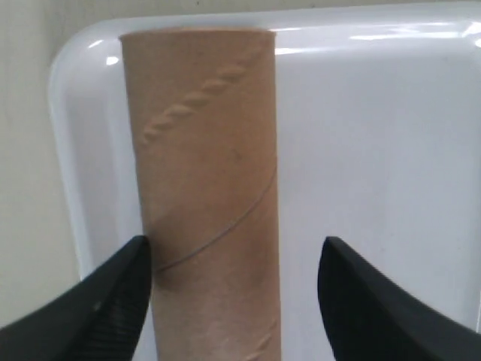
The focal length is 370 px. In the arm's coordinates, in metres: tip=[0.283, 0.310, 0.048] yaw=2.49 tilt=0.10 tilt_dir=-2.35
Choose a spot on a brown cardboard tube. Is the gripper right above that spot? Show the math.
Brown cardboard tube: pixel (201, 84)
Spot straight below the gripper: (237, 263)
Gap right in the picture ≈ -0.011 m
Gap up in the picture ≈ 0.057 m
Picture right, in the arm's axes = (cos(yaw), sin(yaw)) = (cos(2.49), sin(2.49)) = (-0.795, 0.606)
Picture up, in the arm's axes = (-sin(yaw), cos(yaw)) = (-0.606, -0.795)
Move = gap right × picture right + gap up × picture up = -0.011 × (-0.795, 0.606) + 0.057 × (-0.606, -0.795) = (-0.026, -0.052) m
Goal = tip + move = (0.283, 0.310) + (-0.026, -0.052) = (0.257, 0.258) m
Length of the move = √((-0.026)² + (-0.052)²) = 0.058 m
Lined up (within 0.02 m)? 0.058 ≥ 0.02, so no
